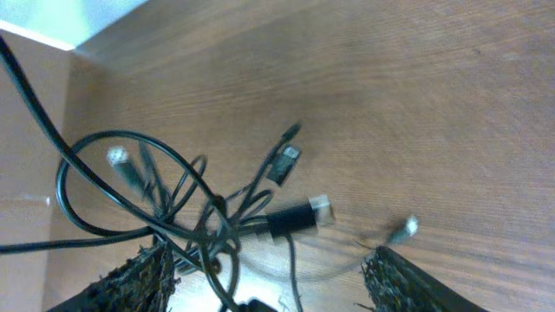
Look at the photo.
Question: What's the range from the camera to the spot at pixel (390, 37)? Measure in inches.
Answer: 10.4 inches.

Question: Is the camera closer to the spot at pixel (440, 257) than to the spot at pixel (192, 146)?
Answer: Yes.

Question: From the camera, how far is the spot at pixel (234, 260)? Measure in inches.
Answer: 13.4 inches.

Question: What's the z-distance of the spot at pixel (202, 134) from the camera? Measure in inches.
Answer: 16.2 inches.

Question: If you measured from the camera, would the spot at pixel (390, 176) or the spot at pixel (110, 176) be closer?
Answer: The spot at pixel (390, 176).

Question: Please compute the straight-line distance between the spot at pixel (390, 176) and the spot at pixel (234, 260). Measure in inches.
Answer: 8.2 inches.

